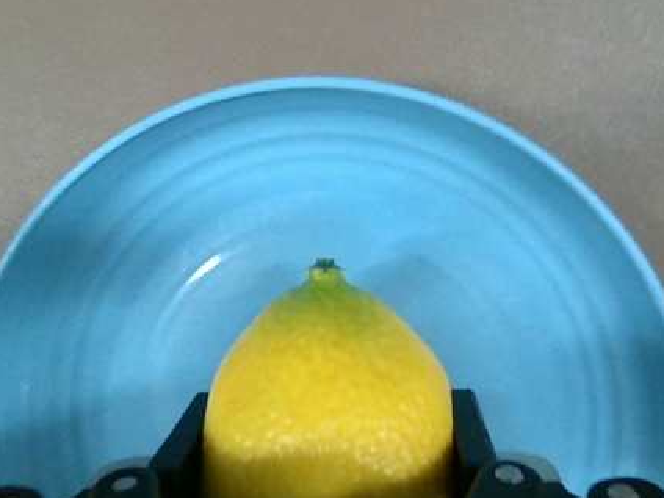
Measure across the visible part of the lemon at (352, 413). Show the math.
Physical span: about 5.2 cm
Opposite edges: (205, 413), (451, 413)
Span in the image = 451 - 205 = 246 px
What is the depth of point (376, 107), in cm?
15.8
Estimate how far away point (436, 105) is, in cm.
15.0
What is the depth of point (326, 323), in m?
0.131
